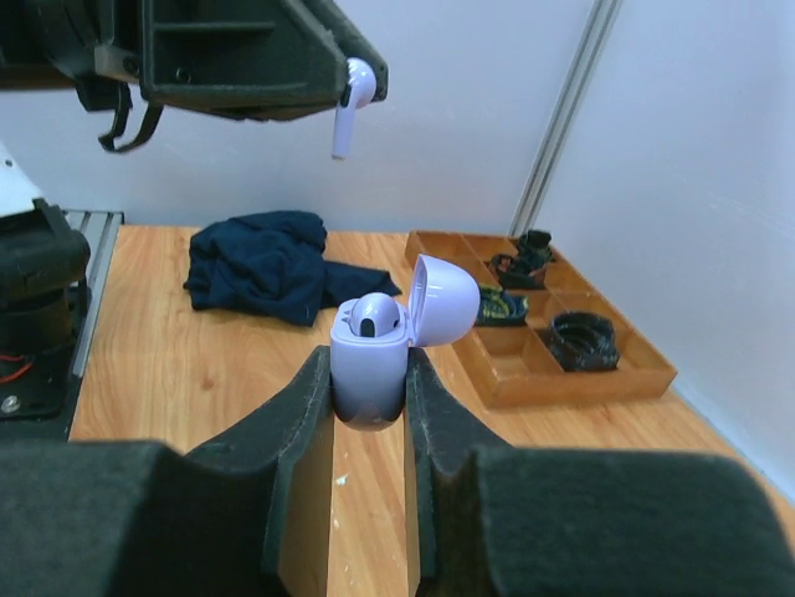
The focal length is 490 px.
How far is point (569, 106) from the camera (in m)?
0.856
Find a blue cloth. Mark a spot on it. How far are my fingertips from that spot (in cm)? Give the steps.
Where the fingertips would meet: at (372, 359), depth ≈ 14.9 cm
Blue cloth: at (257, 264), depth ≈ 58.9 cm
Forward = object depth − fingertip depth = 58.9 − 14.9 = 44.0 cm
Right of the fingertips ≈ -16.0 cm
Down from the fingertips ≈ -5.7 cm
Straight-line distance = √(forward² + right² + down²) = √(44.0² + (-16.0)² + (-5.7)²) = 47.2 cm
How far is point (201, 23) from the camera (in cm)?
17.5
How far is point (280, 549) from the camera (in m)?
0.068
